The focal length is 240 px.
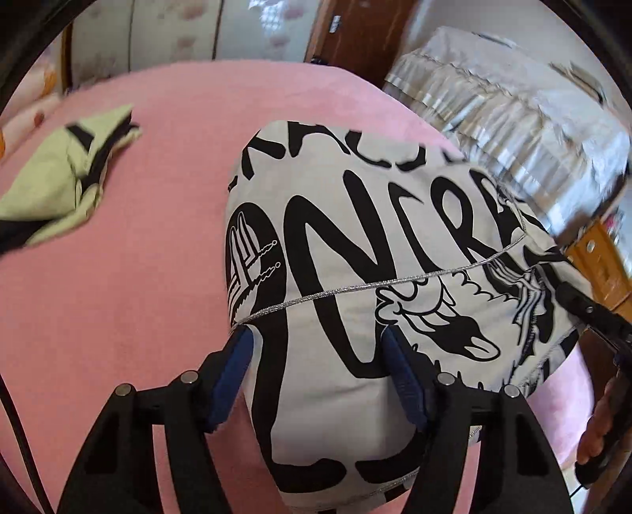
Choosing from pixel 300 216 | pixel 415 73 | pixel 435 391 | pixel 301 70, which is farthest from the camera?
pixel 415 73

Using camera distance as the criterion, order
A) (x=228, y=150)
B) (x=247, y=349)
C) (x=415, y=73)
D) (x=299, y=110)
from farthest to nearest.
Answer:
(x=415, y=73) → (x=299, y=110) → (x=228, y=150) → (x=247, y=349)

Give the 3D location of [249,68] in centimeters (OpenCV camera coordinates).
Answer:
(-25.3, -76.5, 66.4)

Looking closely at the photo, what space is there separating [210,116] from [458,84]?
1.175 meters

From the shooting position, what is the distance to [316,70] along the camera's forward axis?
80.0 cm

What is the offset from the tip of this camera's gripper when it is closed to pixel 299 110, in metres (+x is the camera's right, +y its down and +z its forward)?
(-0.032, -0.357, 0.286)

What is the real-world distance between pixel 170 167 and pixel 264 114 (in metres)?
0.226

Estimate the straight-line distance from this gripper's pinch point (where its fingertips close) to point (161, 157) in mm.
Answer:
300

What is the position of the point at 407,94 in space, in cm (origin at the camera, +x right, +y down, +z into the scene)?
(54.3, -103.1, 108.1)

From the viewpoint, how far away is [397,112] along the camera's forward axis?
56.3 cm

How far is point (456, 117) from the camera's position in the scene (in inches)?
31.93

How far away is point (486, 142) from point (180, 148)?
1.050 metres

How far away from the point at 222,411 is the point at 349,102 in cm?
68.5

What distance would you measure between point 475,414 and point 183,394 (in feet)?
0.296

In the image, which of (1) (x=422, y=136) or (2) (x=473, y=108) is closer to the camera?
(1) (x=422, y=136)

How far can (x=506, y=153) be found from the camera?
0.642 m

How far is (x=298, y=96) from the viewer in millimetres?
485

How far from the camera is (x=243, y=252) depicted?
144 millimetres

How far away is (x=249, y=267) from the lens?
13.8 centimetres

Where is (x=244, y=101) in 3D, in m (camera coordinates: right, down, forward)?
(-0.154, -0.363, 0.416)

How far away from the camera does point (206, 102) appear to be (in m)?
0.387

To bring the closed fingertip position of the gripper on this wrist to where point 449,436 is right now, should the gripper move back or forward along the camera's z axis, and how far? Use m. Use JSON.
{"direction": "back", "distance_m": 0.087}

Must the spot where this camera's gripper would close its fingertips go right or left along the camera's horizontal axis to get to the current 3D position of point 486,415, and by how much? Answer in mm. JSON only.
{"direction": "right", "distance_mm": 54}

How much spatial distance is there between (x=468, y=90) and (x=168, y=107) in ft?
3.969

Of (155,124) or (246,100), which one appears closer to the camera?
(155,124)

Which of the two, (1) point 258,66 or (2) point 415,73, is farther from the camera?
(2) point 415,73

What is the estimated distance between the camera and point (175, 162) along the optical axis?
249 mm
